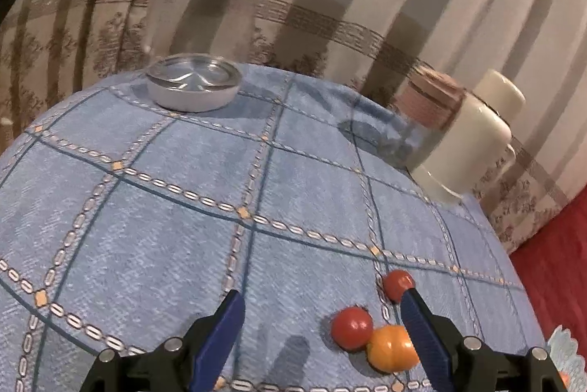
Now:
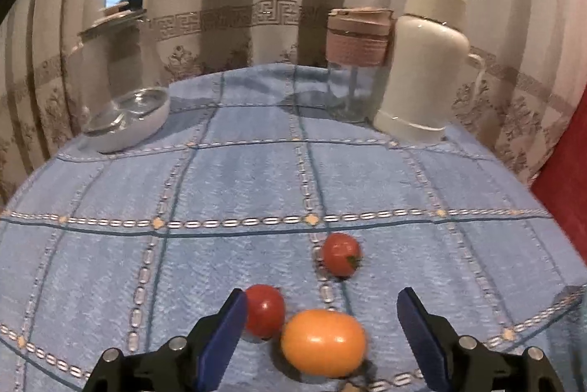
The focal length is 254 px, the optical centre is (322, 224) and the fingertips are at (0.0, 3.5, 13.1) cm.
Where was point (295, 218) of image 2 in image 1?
[364, 246]
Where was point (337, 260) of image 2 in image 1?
[400, 289]
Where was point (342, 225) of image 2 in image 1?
[395, 261]
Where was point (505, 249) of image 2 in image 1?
[492, 307]
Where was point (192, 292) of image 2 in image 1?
[283, 290]
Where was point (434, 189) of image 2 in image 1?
[453, 249]
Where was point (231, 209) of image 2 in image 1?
[314, 222]
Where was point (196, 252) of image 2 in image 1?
[285, 254]
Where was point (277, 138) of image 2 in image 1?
[343, 164]
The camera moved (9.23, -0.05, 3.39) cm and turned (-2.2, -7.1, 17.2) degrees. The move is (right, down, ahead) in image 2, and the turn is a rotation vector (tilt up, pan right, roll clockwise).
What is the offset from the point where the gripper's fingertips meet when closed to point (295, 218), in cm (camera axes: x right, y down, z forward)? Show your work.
Match in image 1: (364, 246)
Lens distortion: small
With the camera's turn undone = (364, 246) rotated by (2.2, 7.1, -17.2) degrees = (400, 218)
Parallax in x = 400 - 295 = 105 px
Pixels from centre = 400 - 322 = 78 px
Depth = (focal length * move right - pixels from centre * move ahead) / parallax = (254 * 9.23 - 78 * 3.39) / 105 = (2344.42 - 264.42) / 105 = 2080 / 105 = 19.8 cm
Right of the camera = (x - centre x) * depth / focal length = (295 - 322) * 19.8 / 254 = -2.1 cm
Down from the camera = (y - centre y) * depth / focal length = (218 - 224) * 19.8 / 254 = -0.5 cm
From the fingertips = (right, down, depth) - fingertips = (-2.1, -0.5, 19.8) - (0.0, 3.5, 13.1) = (-2.1, -4.0, 6.7) cm
Would the fingertips close on that exact spot? no
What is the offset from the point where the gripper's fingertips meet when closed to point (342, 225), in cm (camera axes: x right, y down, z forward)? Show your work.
Match in image 1: (395, 261)
Lens distortion: small
With the camera's turn undone = (395, 261) rotated by (2.2, 7.1, -17.2) degrees = (436, 224)
Parallax in x = 436 - 342 = 94 px
Pixels from centre = 436 - 322 = 114 px
Depth = (focal length * move right - pixels from centre * move ahead) / parallax = (254 * 9.23 - 114 * 3.39) / 94 = (2344.42 - 386.46) / 94 = 1957.96 / 94 = 20.8 cm
Right of the camera = (x - centre x) * depth / focal length = (342 - 322) * 20.8 / 254 = 1.6 cm
Down from the camera = (y - centre y) * depth / focal length = (225 - 224) * 20.8 / 254 = 0.1 cm
From the fingertips = (right, down, depth) - fingertips = (1.6, 0.1, 20.8) - (0.0, 3.5, 13.1) = (1.6, -3.4, 7.7) cm
Would the fingertips close on that exact spot? no
